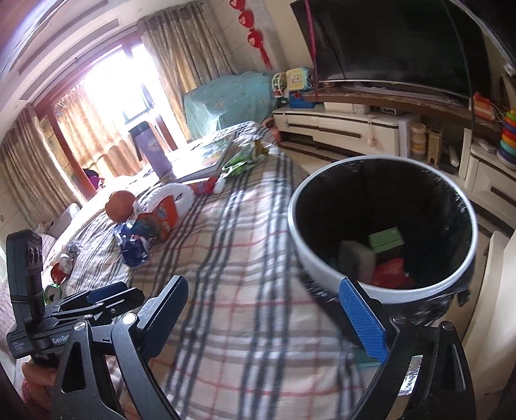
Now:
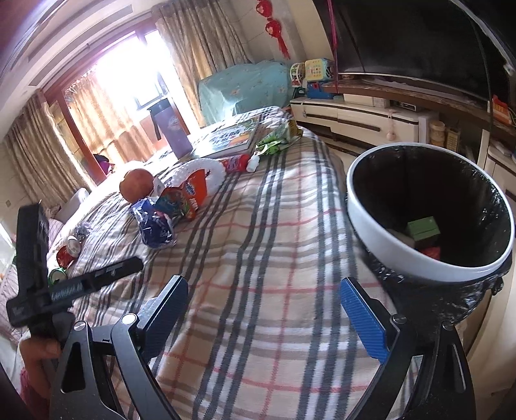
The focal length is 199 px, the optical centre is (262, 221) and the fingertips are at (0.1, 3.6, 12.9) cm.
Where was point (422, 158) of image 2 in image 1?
[382, 170]
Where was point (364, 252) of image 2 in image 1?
[300, 272]
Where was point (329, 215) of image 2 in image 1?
[274, 237]
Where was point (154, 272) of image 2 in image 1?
[134, 288]
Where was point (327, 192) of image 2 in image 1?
[277, 213]
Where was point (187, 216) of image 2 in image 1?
[160, 237]
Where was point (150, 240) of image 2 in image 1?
[128, 261]
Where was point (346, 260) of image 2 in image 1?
[282, 279]
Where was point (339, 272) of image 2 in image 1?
[276, 290]
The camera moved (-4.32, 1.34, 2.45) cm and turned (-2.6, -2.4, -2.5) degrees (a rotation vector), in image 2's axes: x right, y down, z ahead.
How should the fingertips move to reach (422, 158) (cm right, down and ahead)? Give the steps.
In image 1: (382, 170)
Lens distortion: too large to triangulate
Depth by eye ≈ 19.4 cm
Right of the camera ≈ 21.9 cm
Down from the camera ≈ -8.7 cm
From the fingertips = (right, down, depth) - fingertips = (21.9, -8.7, 19.4) - (0.1, 3.6, 12.9) = (21.8, -12.3, 6.5) cm
If I closed now, would that point be between the fingertips? no
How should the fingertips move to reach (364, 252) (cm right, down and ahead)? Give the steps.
In image 1: (300, 272)
Lens distortion: too large to triangulate
Depth by eye ≈ 14.7 cm
Right of the camera ≈ 8.4 cm
Down from the camera ≈ 2.5 cm
From the fingertips = (right, down, depth) - fingertips = (8.4, 2.5, 14.7) - (0.1, 3.6, 12.9) = (8.3, -1.1, 1.8) cm
If I closed now, would that point be between the fingertips? no
